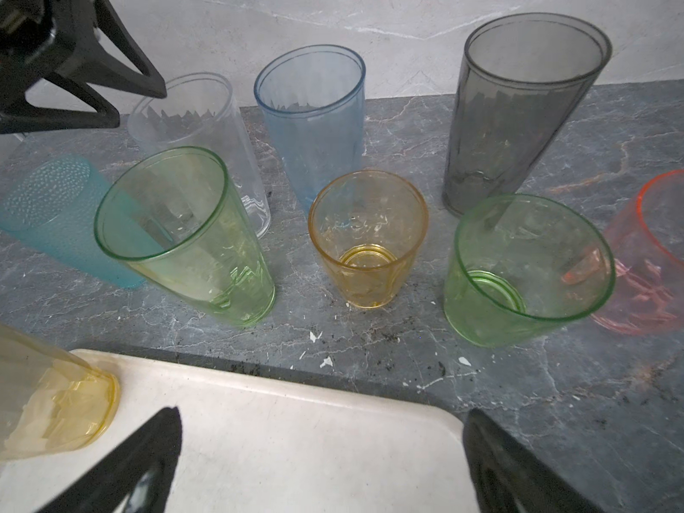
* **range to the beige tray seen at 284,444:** 0.215 metres
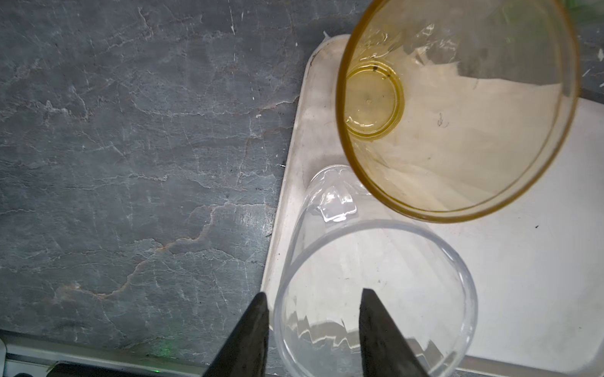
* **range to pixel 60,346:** 0.299 metres
